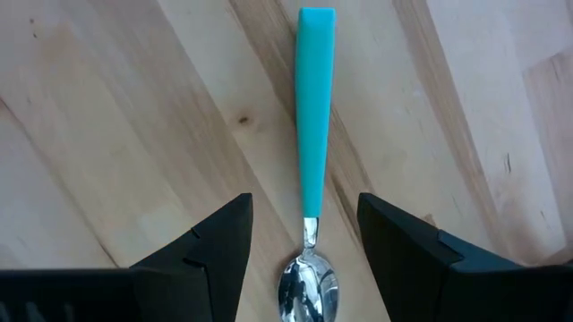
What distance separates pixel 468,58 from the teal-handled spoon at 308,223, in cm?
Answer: 13.7 cm.
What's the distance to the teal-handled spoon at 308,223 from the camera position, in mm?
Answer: 174 mm.
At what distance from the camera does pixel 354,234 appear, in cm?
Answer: 18.5 cm.
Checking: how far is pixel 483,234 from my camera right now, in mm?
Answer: 198 mm.
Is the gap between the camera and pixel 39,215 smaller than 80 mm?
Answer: No.
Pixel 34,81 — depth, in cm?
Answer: 14.3 cm.
